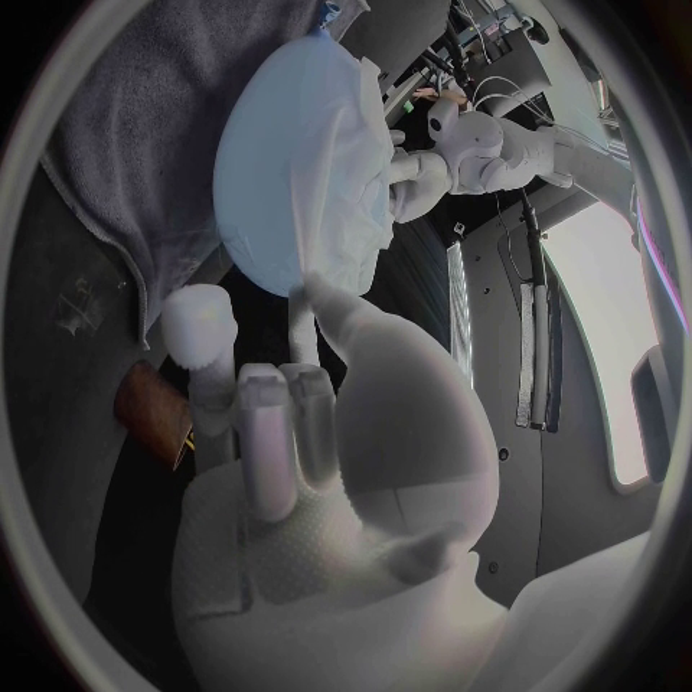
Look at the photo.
The surface at (175, 404) lies at a distance from the surface at (175, 417) of about 1.6 cm.
Seen from the camera, the surface at (183, 258) lies at a depth of 18.5 cm.
The range from the camera to the surface at (175, 417) is 19.7 cm.
The scene depth at the surface at (175, 404) is 20.5 cm.
